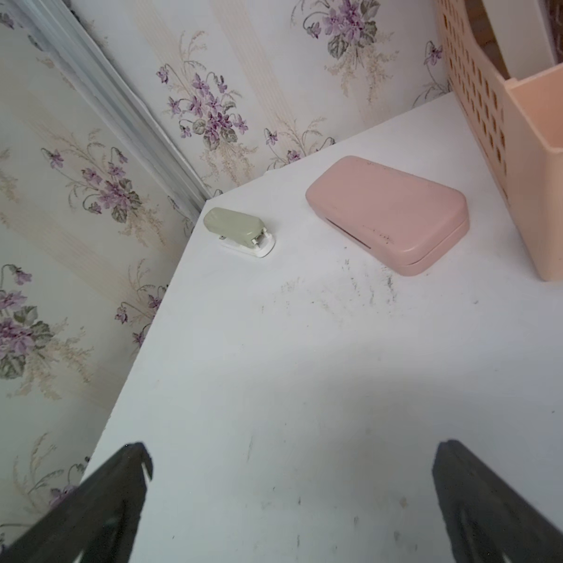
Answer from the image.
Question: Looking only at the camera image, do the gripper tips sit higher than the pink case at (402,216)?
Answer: Nope

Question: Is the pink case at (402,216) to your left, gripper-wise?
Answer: Nope

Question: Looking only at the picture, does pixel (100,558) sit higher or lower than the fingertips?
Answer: Lower

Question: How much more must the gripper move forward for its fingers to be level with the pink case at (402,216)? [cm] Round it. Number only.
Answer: 18

